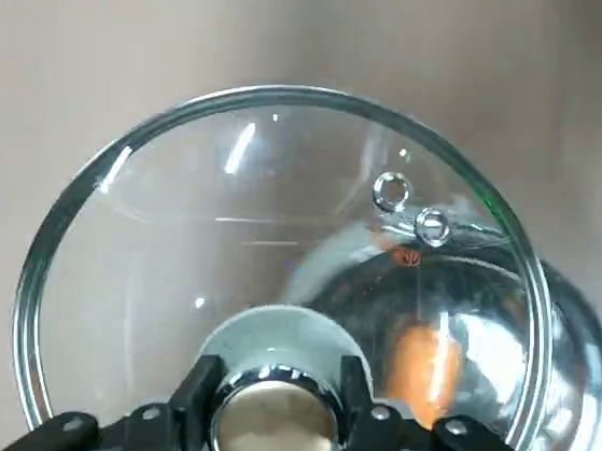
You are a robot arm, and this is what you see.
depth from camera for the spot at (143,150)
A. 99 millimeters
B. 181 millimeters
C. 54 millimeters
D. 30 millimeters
B
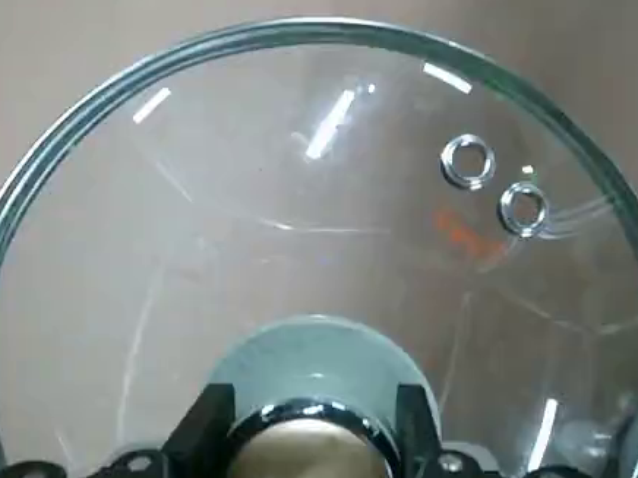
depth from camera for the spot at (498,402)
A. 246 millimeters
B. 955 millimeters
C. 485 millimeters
A
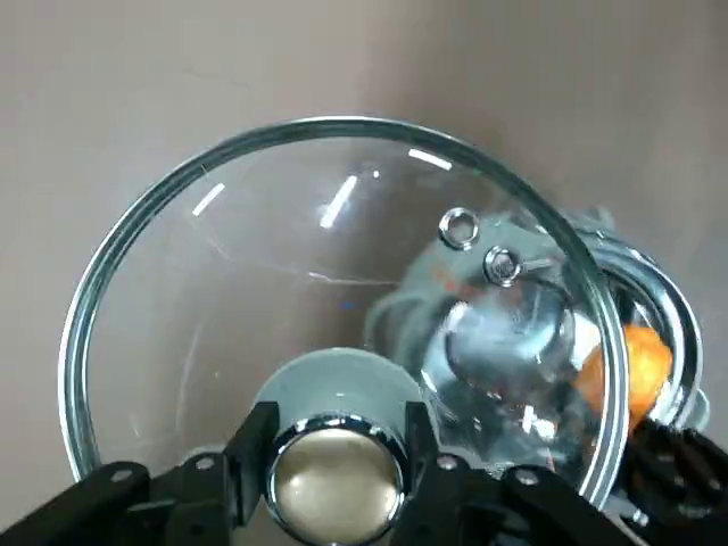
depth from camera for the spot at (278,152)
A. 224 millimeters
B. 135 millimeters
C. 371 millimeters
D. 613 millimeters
A
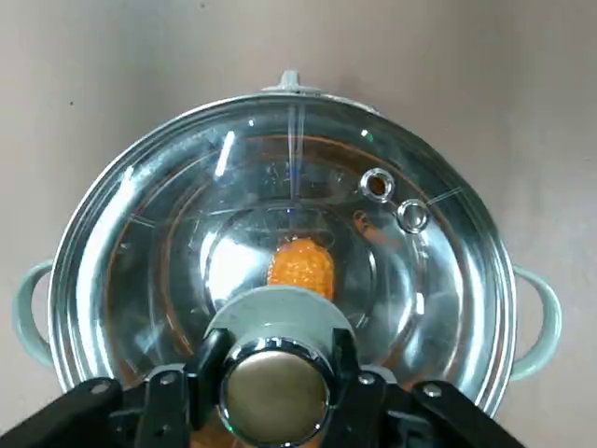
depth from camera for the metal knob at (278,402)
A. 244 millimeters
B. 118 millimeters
B
